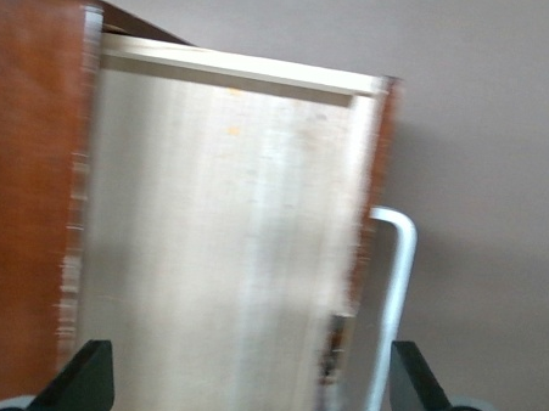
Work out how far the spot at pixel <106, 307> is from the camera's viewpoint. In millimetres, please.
368
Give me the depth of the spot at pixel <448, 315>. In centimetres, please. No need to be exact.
45
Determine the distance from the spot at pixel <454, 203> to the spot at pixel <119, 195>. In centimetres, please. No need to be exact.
29
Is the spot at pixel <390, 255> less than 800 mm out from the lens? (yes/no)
Yes.
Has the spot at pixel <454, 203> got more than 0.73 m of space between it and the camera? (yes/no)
No.
